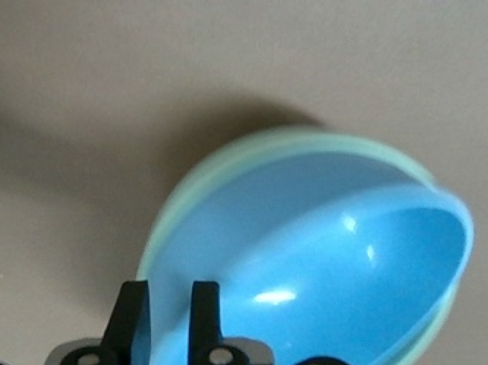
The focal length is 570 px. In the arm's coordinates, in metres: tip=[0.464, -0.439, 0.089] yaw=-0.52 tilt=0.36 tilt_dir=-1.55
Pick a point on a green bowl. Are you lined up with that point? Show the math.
Green bowl: pixel (176, 233)
Spot straight below the gripper: (170, 302)
Gap right in the picture ~ 0.006 m
Gap up in the picture ~ 0.001 m
Picture right, in the arm's axes = (cos(yaw), sin(yaw)) = (cos(-0.52), sin(-0.52)) = (0.868, -0.497)
Picture up, in the arm's axes = (-sin(yaw), cos(yaw)) = (0.497, 0.868)
Move = gap right * picture right + gap up * picture up = 0.006 * (0.868, -0.497) + 0.001 * (0.497, 0.868) = (0.006, -0.002) m
Goal = tip + move = (0.464, -0.439) + (0.006, -0.002) = (0.470, -0.441) m
Distance to move = sqrt(0.006**2 + (-0.002)**2) = 0.006 m
Lined up (within 0.02 m)? 0.006 < 0.02, so yes
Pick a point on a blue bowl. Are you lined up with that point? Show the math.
Blue bowl: pixel (321, 277)
Spot straight below the gripper: (170, 302)
Gap right in the picture ~ 0.074 m
Gap up in the picture ~ -0.052 m, after correcting for the viewing angle (in raw pixels, the point is above the landing spot)
Picture right, in the arm's axes = (cos(yaw), sin(yaw)) = (cos(-0.52), sin(-0.52)) = (0.868, -0.497)
Picture up, in the arm's axes = (-sin(yaw), cos(yaw)) = (0.497, 0.868)
Move = gap right * picture right + gap up * picture up = 0.074 * (0.868, -0.497) + (-0.052) * (0.497, 0.868) = (0.038, -0.082) m
Goal = tip + move = (0.464, -0.439) + (0.038, -0.082) = (0.502, -0.521) m
Distance to move = sqrt(0.038**2 + (-0.082)**2) = 0.090 m
Lined up (within 0.02 m)? 0.090 >= 0.02, so no
